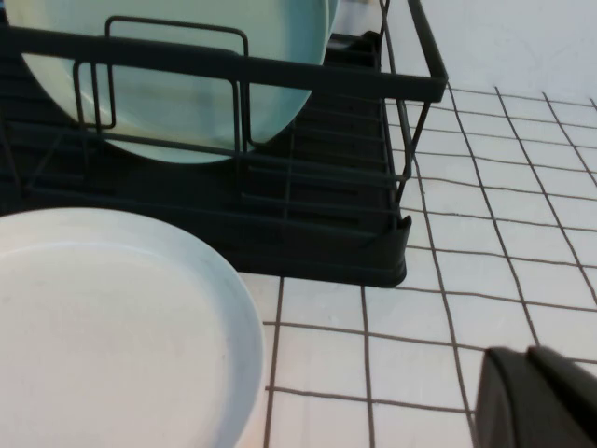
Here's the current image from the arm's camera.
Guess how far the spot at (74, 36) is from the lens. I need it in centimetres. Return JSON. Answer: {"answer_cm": 25.9}
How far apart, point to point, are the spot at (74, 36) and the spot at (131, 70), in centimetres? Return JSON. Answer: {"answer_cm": 11.4}
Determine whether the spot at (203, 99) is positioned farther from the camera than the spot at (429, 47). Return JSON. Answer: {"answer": true}
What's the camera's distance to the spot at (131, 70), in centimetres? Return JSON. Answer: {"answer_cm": 37.2}
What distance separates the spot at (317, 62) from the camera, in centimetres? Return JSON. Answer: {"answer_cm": 35.6}
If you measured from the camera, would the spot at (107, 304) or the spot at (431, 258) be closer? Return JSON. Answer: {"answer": "spot at (107, 304)"}
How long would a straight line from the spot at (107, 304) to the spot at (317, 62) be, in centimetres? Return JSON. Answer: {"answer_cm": 19.3}
